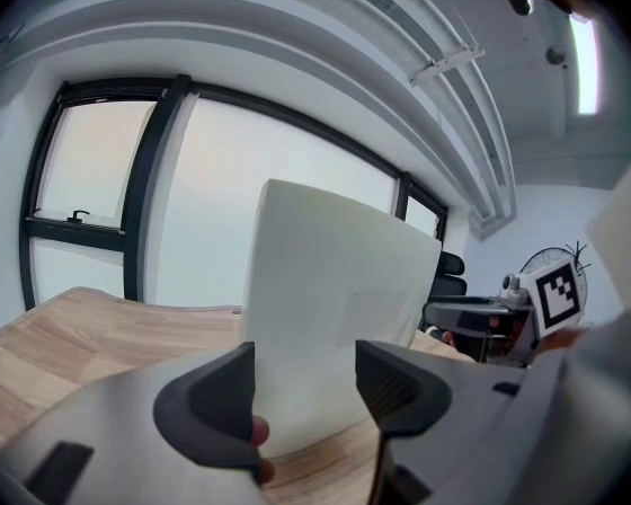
### Distance of the spot at pixel (312, 256) from the lens?
Options: 0.154 m | 0.104 m
0.104 m

### What distance is there between the spot at pixel (256, 298) and the spot at pixel (449, 242)?
Options: 1.041 m | 2.269 m
2.269 m

### The spot at pixel (303, 147): more than 1.4 m from the lens or not?
Options: No | Yes
No

### Quick sanity check: the spot at pixel (210, 319) more than 0.6 m out from the camera?
Options: Yes | No
No

### how far away is the spot at pixel (256, 298) from the camera in this shot
Options: 0.055 m | 0.101 m
0.101 m

